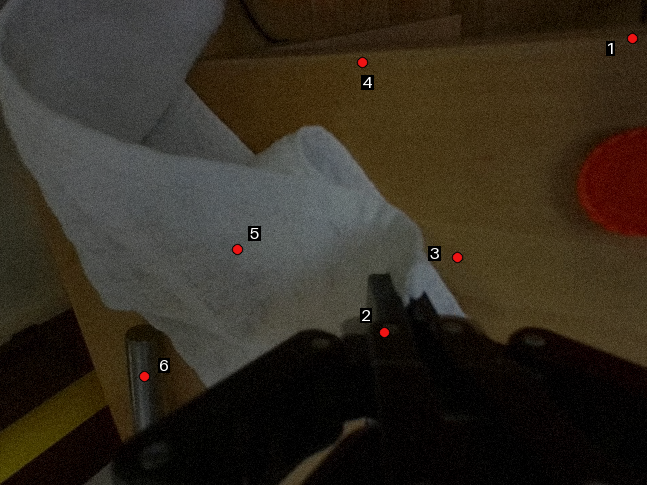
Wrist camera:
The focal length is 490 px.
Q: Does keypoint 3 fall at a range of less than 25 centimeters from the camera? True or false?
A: true
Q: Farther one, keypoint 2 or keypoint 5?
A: keypoint 5
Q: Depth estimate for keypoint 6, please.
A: 33.4 centimeters
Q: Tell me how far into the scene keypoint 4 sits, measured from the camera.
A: 17.9 centimeters
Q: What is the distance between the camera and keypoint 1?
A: 13.6 centimeters
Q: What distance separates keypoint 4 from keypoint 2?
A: 10.2 centimeters
